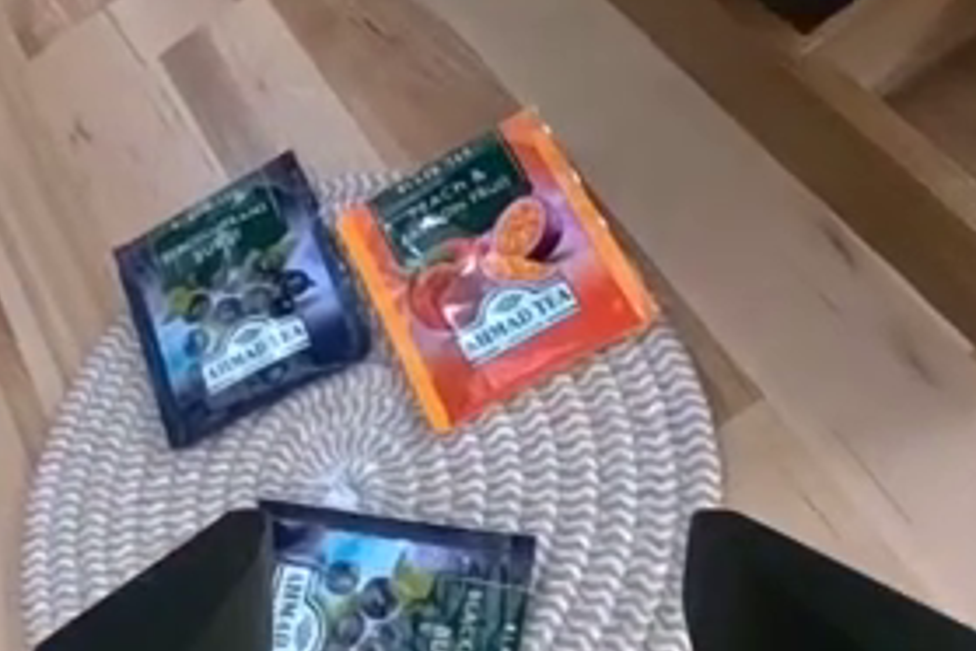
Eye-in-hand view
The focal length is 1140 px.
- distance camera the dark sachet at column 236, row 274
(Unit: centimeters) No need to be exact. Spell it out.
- thirty-four centimetres
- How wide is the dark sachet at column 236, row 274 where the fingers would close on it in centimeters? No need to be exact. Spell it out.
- six centimetres
